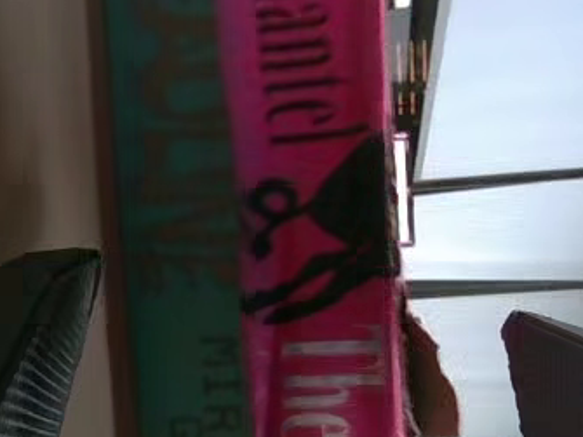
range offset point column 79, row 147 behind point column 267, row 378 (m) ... 0.04
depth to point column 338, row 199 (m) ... 0.09
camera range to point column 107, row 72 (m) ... 0.16
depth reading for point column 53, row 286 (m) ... 0.08
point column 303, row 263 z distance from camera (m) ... 0.09
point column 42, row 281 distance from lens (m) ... 0.08
